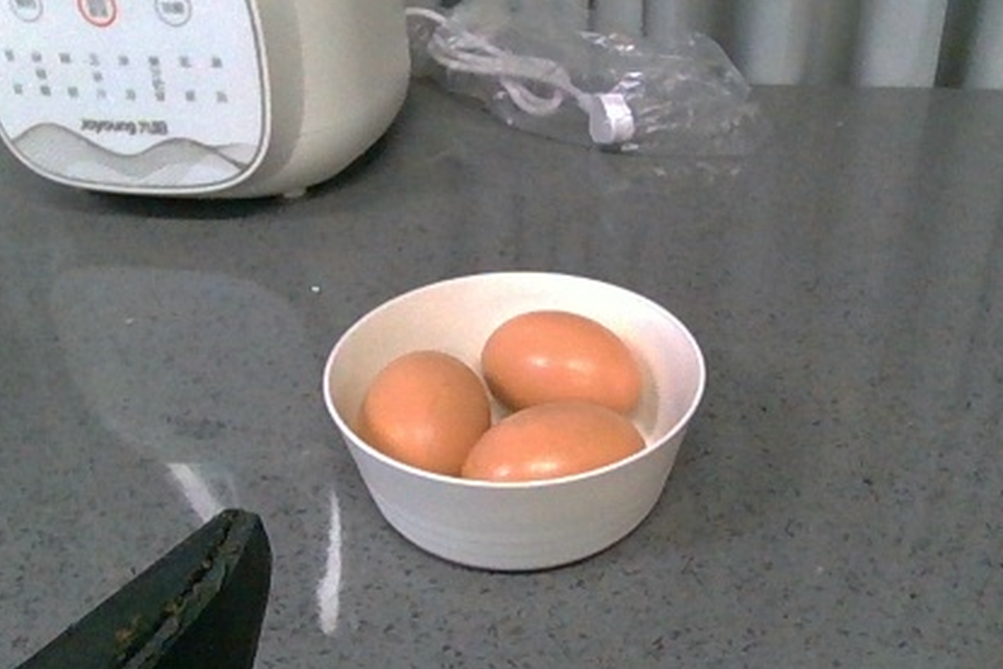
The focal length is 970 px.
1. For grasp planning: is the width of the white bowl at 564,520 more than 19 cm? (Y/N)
N
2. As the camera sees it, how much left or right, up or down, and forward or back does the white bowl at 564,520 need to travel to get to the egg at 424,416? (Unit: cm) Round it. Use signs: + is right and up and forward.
(-4, 3, 2)
